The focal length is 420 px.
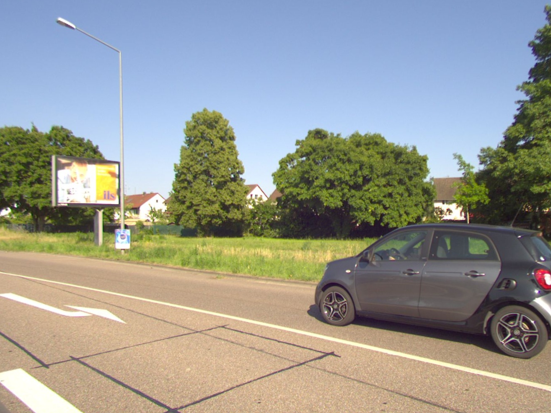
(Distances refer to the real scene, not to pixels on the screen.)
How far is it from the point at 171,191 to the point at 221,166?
21.6 ft

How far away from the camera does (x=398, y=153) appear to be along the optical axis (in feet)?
121

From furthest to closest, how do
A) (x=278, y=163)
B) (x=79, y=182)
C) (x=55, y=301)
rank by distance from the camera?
(x=278, y=163) → (x=79, y=182) → (x=55, y=301)

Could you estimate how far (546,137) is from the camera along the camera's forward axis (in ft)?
103

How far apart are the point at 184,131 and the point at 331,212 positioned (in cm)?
2110

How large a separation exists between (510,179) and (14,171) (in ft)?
191

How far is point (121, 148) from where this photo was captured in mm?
20293

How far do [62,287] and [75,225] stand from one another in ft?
231

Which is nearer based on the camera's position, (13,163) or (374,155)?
(374,155)

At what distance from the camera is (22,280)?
12241mm

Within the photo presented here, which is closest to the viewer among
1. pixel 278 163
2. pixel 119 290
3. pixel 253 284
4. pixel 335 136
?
pixel 119 290

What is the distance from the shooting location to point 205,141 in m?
49.2

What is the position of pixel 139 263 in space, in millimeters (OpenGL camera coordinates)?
(-5367, -2190, -16876)

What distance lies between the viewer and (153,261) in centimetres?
1660

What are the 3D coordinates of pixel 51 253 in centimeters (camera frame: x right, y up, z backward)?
(-1202, -247, -2321)

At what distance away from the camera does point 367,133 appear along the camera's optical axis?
40.5 m

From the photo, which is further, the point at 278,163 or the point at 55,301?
the point at 278,163

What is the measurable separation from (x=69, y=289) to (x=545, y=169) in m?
29.7

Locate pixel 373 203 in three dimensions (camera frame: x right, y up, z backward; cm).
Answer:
(1030, 32, -4326)

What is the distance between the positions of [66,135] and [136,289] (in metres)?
58.0

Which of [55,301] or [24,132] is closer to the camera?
[55,301]

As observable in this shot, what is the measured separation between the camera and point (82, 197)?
25.3 metres

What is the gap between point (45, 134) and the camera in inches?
2308
